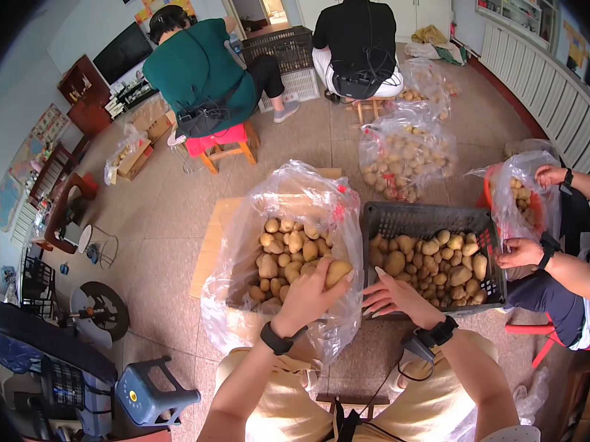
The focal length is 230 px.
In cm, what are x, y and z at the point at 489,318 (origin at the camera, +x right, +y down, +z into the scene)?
(81.9, 39.7, 62.4)

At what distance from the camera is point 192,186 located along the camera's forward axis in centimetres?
132.2

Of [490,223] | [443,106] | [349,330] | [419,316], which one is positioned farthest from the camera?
[443,106]

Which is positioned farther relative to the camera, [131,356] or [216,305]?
[131,356]

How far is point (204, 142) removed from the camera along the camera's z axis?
42.81 inches

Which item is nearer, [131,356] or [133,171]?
[131,356]

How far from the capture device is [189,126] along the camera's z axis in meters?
0.885

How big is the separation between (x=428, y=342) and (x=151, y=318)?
121.0cm

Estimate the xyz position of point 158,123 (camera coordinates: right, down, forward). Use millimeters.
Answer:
(-1249, -909, 1671)

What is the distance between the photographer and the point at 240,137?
105.7 centimetres

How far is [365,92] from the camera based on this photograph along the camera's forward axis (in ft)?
3.077

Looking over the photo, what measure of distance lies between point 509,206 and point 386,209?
46.3 cm

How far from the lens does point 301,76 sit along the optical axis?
4.387 ft

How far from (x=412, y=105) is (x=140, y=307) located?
6.467 ft

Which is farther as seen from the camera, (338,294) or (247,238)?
(247,238)

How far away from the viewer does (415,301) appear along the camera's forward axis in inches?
12.43

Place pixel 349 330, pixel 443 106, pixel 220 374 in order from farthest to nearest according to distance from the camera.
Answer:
pixel 443 106 → pixel 349 330 → pixel 220 374

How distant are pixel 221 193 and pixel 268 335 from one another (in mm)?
1044

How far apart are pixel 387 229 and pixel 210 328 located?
68.0 cm

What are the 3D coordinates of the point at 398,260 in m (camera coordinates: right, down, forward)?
(0.369, 0.139, 0.739)

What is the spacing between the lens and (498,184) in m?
0.527

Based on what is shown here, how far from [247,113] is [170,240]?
31.83 inches

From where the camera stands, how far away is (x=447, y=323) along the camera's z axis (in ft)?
0.862
